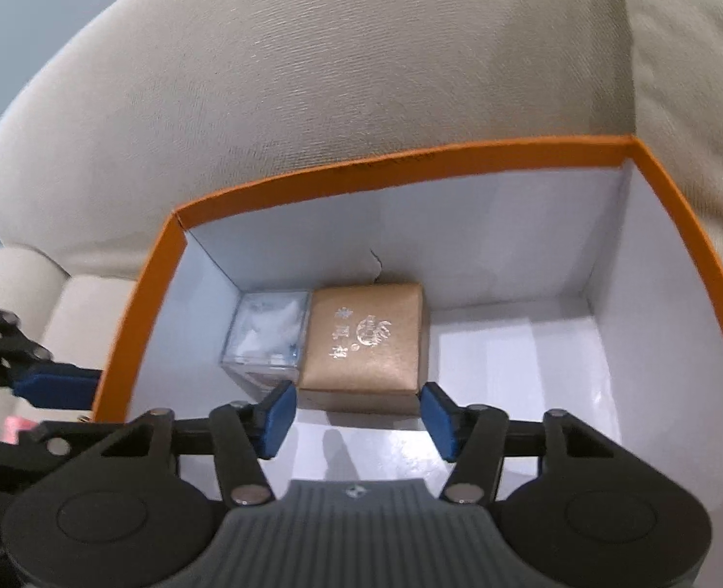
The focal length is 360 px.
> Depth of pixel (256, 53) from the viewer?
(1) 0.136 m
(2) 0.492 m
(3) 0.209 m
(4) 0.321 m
(3)
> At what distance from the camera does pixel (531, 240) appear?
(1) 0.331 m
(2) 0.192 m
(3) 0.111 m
(2)
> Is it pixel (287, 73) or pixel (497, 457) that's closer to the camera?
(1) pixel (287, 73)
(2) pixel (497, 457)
(2)
